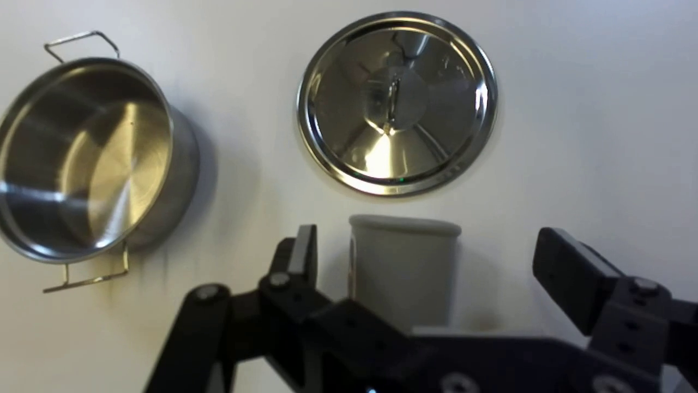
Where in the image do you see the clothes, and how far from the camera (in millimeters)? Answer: No clothes in this image.
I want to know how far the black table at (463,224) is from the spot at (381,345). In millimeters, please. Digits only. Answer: Not in this picture.
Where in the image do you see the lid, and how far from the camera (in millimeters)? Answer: (414,114), 199 mm
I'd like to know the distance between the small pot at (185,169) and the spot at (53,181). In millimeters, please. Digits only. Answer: 75
